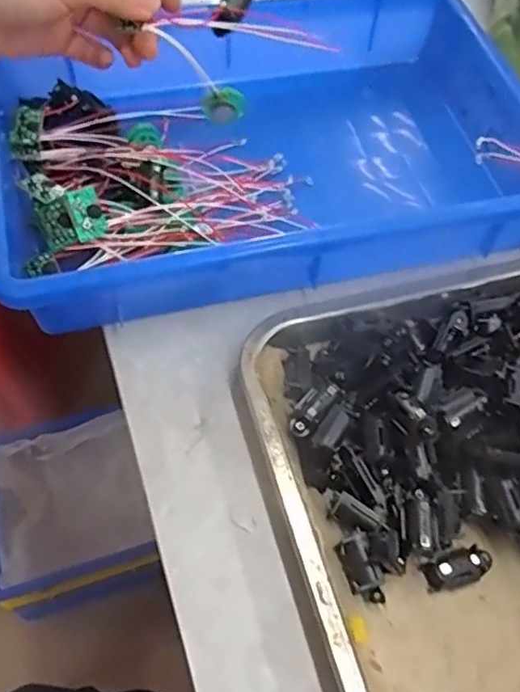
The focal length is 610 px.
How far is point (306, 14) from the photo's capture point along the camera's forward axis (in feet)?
1.627

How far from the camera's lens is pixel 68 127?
431mm

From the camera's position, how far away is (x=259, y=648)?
0.293 m

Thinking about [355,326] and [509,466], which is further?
[355,326]

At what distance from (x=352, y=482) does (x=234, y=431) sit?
2.99 inches

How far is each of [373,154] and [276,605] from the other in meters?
0.360

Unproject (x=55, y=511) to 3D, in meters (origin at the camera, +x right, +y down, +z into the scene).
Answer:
(-0.304, 0.246, 0.910)

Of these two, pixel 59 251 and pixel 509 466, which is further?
pixel 59 251

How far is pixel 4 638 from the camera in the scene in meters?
1.063

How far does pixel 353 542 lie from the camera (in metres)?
0.304

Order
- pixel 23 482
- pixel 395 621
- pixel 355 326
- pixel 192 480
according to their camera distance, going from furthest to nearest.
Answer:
pixel 23 482 → pixel 355 326 → pixel 192 480 → pixel 395 621

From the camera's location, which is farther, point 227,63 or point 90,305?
point 227,63

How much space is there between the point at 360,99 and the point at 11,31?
0.969ft

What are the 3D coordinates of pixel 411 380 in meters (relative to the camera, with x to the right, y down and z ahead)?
(0.085, 0.019, 0.342)

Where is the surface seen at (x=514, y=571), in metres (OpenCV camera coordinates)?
(0.133, 0.118, 0.314)

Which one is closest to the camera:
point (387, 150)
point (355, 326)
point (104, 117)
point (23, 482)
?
point (355, 326)

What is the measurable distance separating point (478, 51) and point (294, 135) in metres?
0.153

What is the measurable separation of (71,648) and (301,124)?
985 mm

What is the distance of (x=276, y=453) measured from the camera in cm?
32.6

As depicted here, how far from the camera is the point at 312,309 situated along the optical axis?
1.256ft

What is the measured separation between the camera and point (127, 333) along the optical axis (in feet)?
1.273

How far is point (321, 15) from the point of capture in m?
0.498

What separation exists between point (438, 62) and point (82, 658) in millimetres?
1067
